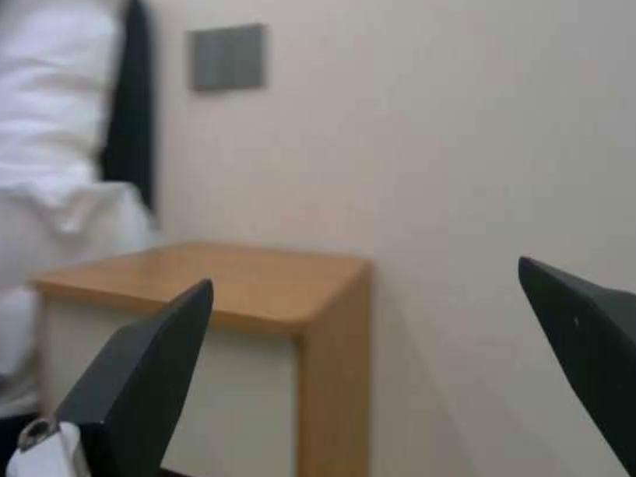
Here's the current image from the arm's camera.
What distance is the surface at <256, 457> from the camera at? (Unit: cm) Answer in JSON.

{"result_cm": 41.9}

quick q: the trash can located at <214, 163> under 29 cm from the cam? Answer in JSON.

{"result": null}

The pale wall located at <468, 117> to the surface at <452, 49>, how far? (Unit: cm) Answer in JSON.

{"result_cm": 8.6}

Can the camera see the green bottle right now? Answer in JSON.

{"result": false}

